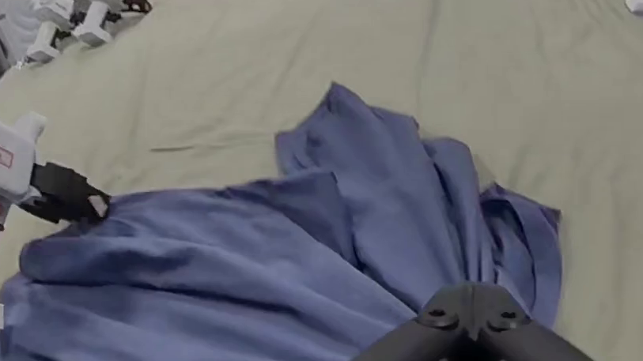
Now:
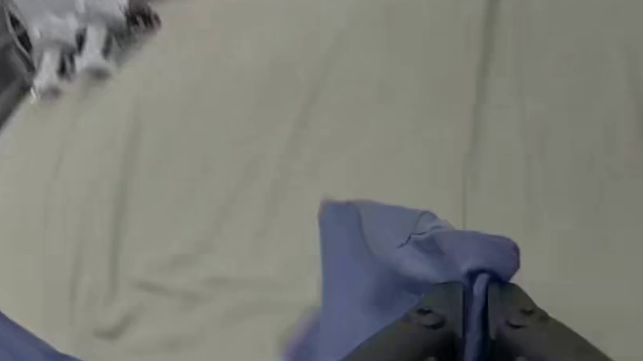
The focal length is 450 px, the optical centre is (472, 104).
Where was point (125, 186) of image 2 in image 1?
[137, 103]
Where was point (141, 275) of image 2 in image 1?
[157, 149]
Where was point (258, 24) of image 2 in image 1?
[250, 5]
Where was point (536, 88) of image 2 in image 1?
[469, 30]
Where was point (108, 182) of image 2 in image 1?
[119, 104]
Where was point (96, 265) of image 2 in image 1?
[109, 152]
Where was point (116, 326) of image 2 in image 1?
[131, 183]
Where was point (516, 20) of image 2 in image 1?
out of view
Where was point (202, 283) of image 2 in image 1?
[215, 144]
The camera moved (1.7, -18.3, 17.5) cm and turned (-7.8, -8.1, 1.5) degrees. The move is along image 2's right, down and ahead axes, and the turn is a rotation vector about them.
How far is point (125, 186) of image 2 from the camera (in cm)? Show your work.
In image 1: (137, 103)
Lens distortion: too large to triangulate
Depth by eye ~ 48.0 cm
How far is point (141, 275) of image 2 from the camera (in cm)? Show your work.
In image 1: (157, 149)
Lens distortion: too large to triangulate
Depth by eye ~ 36.9 cm
